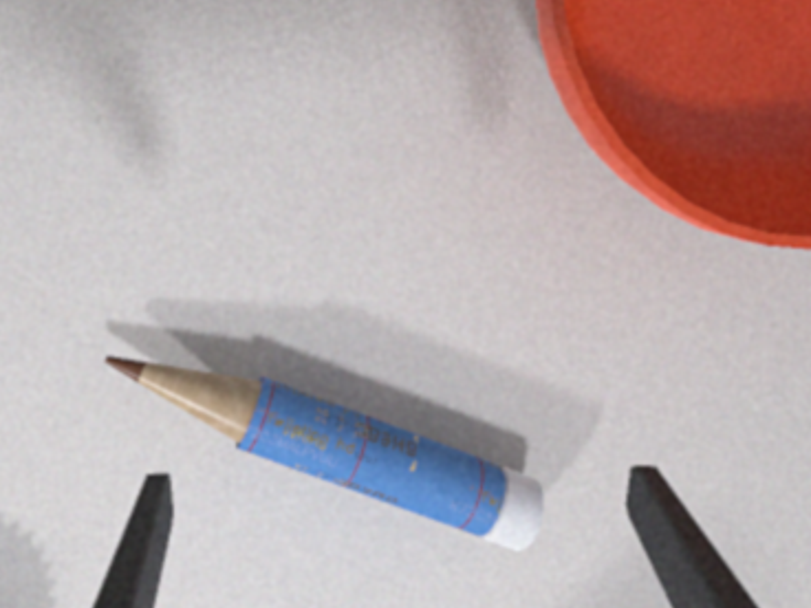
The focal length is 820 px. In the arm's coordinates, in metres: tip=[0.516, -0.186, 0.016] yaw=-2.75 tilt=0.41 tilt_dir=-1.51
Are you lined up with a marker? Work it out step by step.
Marker: at (353, 450)
Where the gripper would land: (327, 391)
Gap right in the image ~ 0.003 m
Gap up in the image ~ -0.011 m
Image right, in the arm's axes = (cos(yaw), sin(yaw)) = (cos(-2.75), sin(-2.75)) = (-0.924, -0.382)
Image up, in the arm's axes = (-sin(yaw), cos(yaw)) = (0.382, -0.924)
Move = gap right * image right + gap up * image up = 0.003 * (-0.924, -0.382) + (-0.011) * (0.382, -0.924) = (-0.007, 0.009) m
Goal = tip + move = (0.516, -0.186) + (-0.007, 0.009) = (0.509, -0.177) m
Length of the move = sqrt((-0.007)**2 + 0.009**2) = 0.011 m
Lined up (within 0.02 m)? 0.011 < 0.02, so yes
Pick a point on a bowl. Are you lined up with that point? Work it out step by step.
Bowl: at (726, 1)
Where the gripper would land: (327, 391)
Gap right in the image ~ 0.118 m
Gap up in the image ~ 0.107 m
Image right, in the arm's axes = (cos(yaw), sin(yaw)) = (cos(-2.75), sin(-2.75)) = (-0.924, -0.382)
Image up, in the arm's axes = (-sin(yaw), cos(yaw)) = (0.382, -0.924)
Move = gap right * image right + gap up * image up = 0.118 * (-0.924, -0.382) + 0.107 * (0.382, -0.924) = (-0.068, -0.144) m
Goal = tip + move = (0.516, -0.186) + (-0.068, -0.144) = (0.448, -0.330) m
Length of the move = sqrt((-0.068)**2 + (-0.144)**2) = 0.159 m
Lined up (within 0.02 m)? 0.159 >= 0.02, so no
